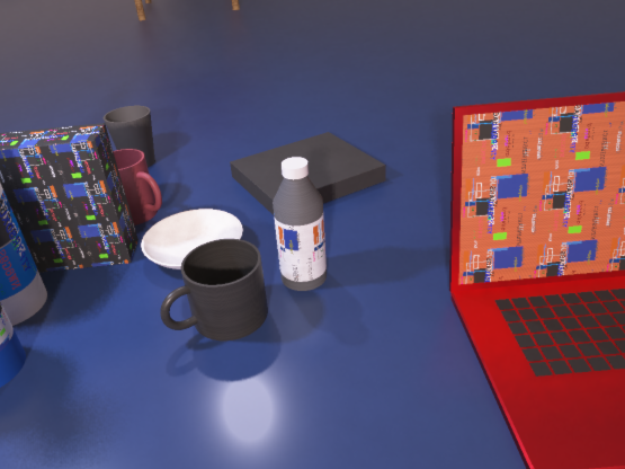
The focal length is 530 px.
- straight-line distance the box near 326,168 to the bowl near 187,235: 25.1 centimeters
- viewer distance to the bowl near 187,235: 77.5 centimeters
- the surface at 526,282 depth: 63.2 centimeters
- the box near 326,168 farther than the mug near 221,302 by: 30.1 centimeters
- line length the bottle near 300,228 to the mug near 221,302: 12.4 centimeters
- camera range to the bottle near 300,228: 61.2 centimeters
